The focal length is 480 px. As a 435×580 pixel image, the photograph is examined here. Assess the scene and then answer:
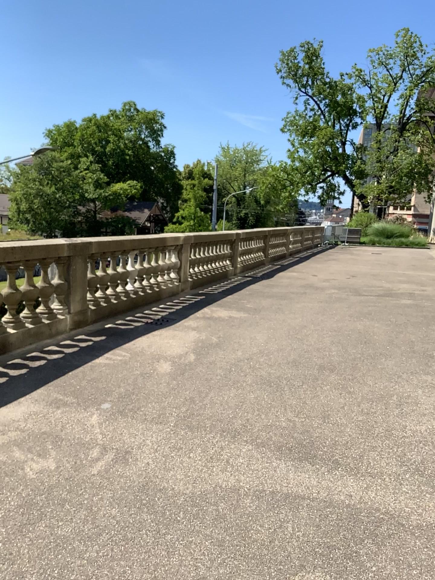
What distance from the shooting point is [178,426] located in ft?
11.0

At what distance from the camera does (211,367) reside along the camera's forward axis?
4.66 meters

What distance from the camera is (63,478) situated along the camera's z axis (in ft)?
8.69

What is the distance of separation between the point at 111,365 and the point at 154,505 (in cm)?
229

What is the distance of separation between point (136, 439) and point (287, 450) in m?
0.98

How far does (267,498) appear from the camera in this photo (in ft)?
8.38

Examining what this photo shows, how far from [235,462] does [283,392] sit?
4.09 ft

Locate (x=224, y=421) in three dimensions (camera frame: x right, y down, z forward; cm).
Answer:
(6, 99, 347)

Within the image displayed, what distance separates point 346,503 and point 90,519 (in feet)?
4.29

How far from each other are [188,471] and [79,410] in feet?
3.73

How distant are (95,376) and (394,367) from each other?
281 cm

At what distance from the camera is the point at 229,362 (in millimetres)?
4820

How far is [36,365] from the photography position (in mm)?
4711

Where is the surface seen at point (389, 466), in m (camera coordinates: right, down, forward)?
(1.04, 1.10, 2.91)

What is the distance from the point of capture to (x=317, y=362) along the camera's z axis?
15.9 ft

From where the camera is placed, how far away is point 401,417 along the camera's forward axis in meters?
3.61

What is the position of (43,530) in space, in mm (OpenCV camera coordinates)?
(-797, 1133, 2223)

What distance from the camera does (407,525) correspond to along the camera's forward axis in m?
2.39
